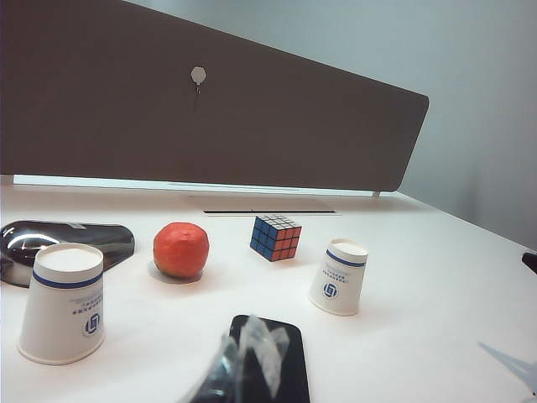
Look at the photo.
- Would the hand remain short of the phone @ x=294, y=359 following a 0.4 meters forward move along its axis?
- no
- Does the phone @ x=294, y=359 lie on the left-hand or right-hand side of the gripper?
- Right, no doubt.
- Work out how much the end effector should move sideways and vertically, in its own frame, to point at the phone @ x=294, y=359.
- Move the gripper 0.026 meters right and 0.251 meters down.
